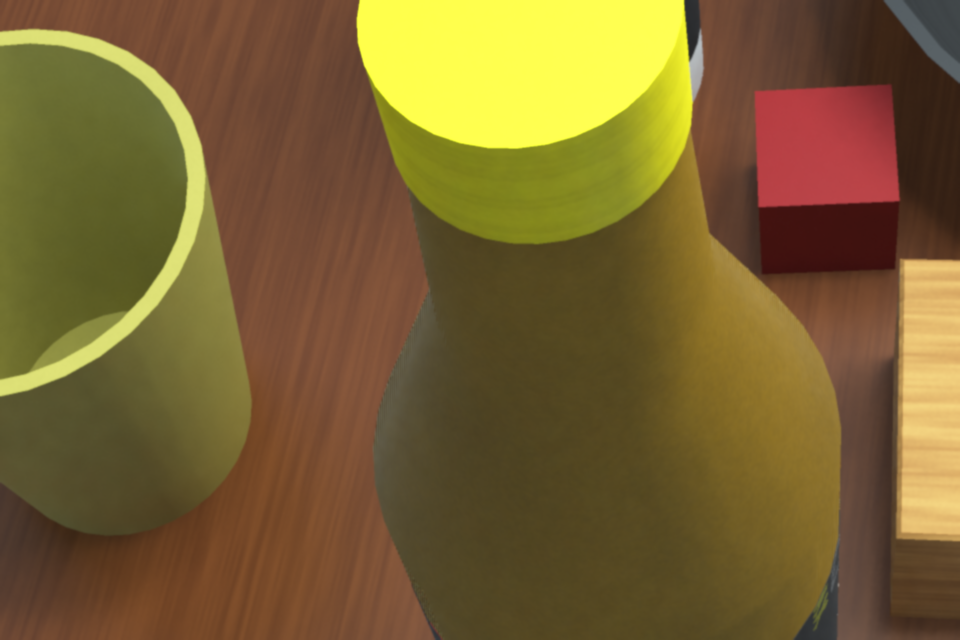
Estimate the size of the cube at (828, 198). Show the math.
Real span ~ 3.7 cm
Opposite edges: (824, 88), (831, 271)
Span in pixels = sqrt((831 - 824)**2 + (271 - 88)**2) = 183 px
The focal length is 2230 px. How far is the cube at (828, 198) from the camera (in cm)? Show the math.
Depth = focal length * real span / span in pixels = 2230 * 3.7 / 183 = 45.1 cm
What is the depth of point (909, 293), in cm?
39.9
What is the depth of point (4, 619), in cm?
43.6
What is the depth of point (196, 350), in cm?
39.4
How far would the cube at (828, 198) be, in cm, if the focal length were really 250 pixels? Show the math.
Depth = focal length * real span / span in pixels = 250 * 3.7 / 183 = 5.1 cm
